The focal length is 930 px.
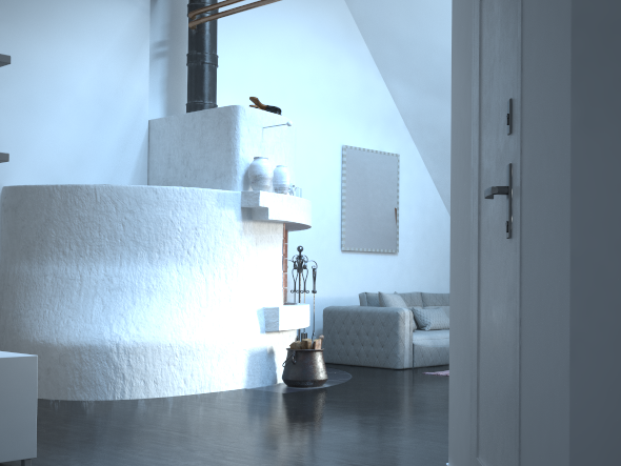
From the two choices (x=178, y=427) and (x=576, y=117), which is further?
(x=178, y=427)

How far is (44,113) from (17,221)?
977mm

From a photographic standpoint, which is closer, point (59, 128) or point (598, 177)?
point (598, 177)

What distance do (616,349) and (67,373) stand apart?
18.0 feet

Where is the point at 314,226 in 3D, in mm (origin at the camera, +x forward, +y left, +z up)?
(10219, -44, 67)

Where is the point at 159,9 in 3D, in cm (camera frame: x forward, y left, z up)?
(890, 140, 208)

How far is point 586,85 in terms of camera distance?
195 centimetres

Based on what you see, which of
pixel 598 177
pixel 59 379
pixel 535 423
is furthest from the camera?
pixel 59 379

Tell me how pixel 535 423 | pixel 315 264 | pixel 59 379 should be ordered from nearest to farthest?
1. pixel 535 423
2. pixel 59 379
3. pixel 315 264

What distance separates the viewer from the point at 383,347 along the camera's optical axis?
9.29m

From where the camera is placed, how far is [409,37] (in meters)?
10.5

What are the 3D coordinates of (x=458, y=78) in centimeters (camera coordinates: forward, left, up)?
(397, -63, 66)

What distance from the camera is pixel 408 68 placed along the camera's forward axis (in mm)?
10754

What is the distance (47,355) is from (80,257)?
32.0 inches

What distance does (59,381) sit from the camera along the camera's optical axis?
6797mm

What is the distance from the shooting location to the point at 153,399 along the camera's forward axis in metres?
6.83

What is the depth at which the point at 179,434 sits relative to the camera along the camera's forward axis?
522cm

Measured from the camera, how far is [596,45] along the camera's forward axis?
194 cm

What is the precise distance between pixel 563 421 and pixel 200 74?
23.2 ft

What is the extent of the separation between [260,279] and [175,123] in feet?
5.26

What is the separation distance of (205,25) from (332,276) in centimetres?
316

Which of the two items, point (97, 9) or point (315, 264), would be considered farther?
point (315, 264)

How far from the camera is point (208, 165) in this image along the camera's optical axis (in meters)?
7.92
